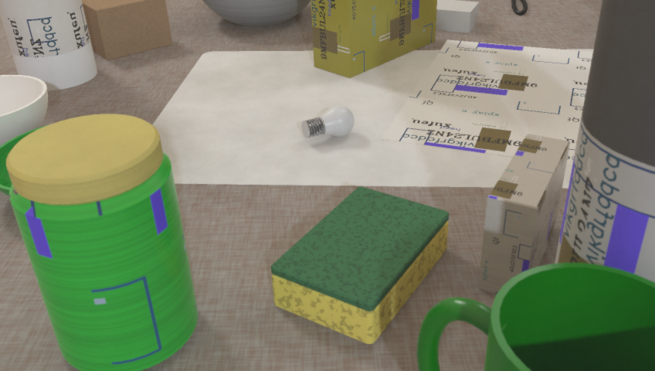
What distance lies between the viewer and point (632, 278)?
25.8cm

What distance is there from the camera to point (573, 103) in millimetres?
670

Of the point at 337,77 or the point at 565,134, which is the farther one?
the point at 337,77

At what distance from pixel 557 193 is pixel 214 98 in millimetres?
400

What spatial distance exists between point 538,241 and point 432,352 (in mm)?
155

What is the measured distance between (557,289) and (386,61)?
554 millimetres

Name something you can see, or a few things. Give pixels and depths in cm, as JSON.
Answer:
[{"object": "sponge", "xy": [361, 263], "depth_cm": 40.5}]

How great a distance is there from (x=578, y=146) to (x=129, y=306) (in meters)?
0.238

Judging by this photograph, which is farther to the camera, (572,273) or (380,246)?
(380,246)

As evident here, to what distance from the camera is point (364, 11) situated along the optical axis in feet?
2.395

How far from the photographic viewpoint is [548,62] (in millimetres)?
773

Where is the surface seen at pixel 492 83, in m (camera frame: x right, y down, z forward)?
(0.182, -0.113, 0.725)

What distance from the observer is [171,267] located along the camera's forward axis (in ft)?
1.183

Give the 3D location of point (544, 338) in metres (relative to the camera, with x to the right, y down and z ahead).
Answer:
(0.094, 0.067, 0.285)

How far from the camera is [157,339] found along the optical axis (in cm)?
36.7

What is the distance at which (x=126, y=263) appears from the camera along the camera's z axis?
1.099ft

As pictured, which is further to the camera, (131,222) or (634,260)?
(131,222)

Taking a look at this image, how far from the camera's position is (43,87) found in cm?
63.2
